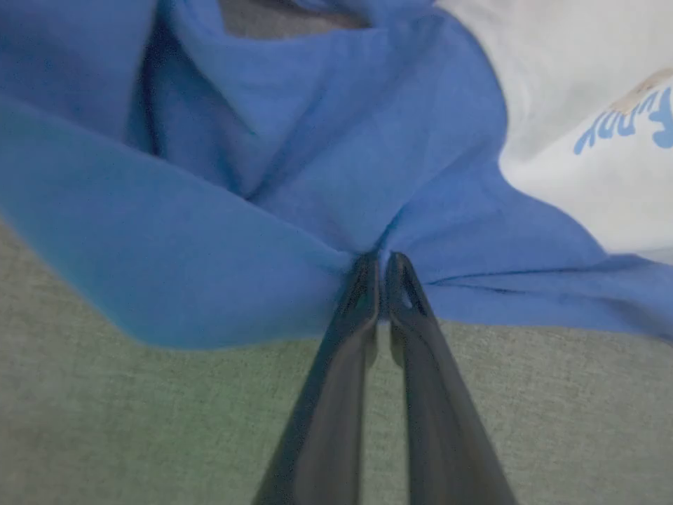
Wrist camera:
the spot at (597, 247) distance from lens: 12.2 centimetres
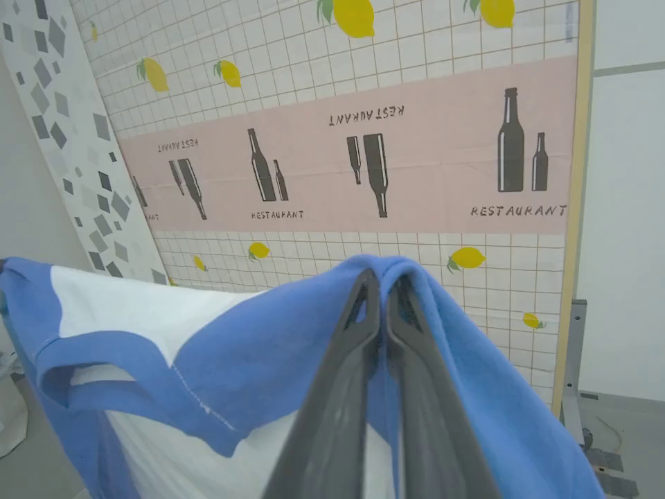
the spot at (576, 181) distance from lens: 55.4 centimetres
